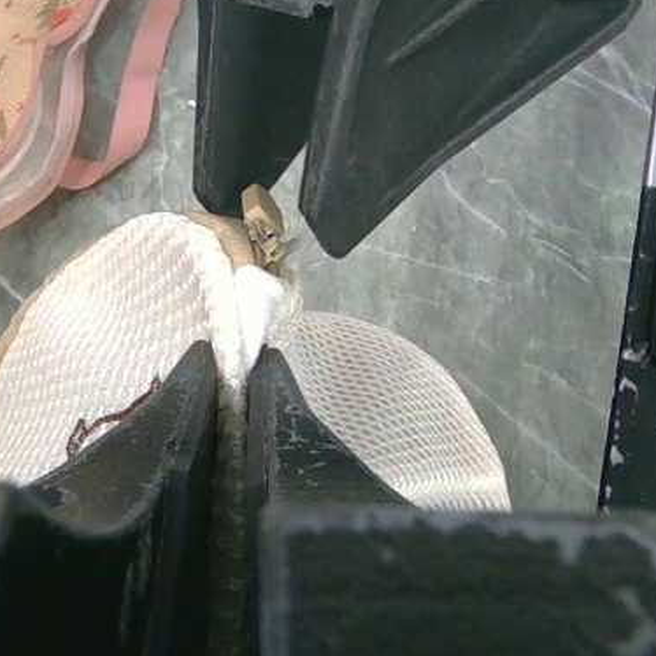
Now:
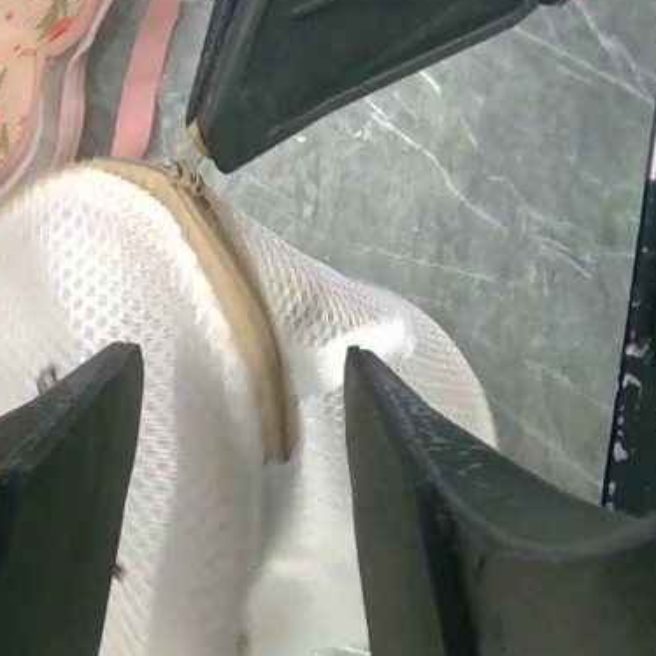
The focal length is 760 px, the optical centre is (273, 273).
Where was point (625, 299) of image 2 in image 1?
[621, 303]
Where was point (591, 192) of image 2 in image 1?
[589, 196]
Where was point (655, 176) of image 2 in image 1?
[651, 183]
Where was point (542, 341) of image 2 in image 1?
[540, 343]
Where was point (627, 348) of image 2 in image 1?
[623, 352]
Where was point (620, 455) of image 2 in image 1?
[616, 458]
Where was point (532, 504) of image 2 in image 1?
on the gripper
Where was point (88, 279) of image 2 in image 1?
moved
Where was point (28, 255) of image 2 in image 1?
moved
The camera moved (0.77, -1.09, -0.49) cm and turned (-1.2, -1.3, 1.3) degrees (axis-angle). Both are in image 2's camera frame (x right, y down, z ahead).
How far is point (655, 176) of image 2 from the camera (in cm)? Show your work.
Same point in image 1: (651, 183)
Lens distortion: small
Without the rotation = (651, 183) rotated by (1.2, 1.3, -1.3) degrees = (672, 157)
Parallax in y = 157 - 176 = -19 px
Pixels from centre = 157 - 273 = -116 px
Depth = (focal length × move down - pixels from centre × move ahead) / parallax = (760 × (-1.09) - (-116) × (-0.49)) / (-19) = (-828.4 - 56.84) / (-19) = -885.24 / (-19) = 46.6 cm
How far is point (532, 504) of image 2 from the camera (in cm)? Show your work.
Same point in image 1: it moves with the camera, so can't triangulate
Depth ≈ 7.5 cm
